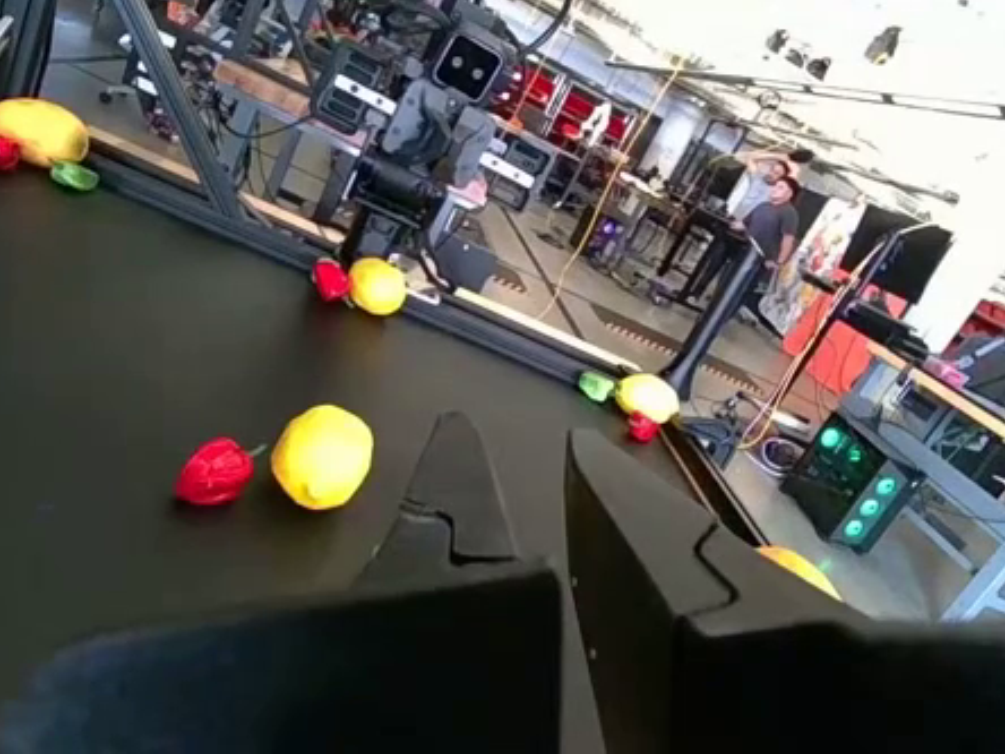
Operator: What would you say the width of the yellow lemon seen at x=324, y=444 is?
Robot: Around 4.8 cm across.
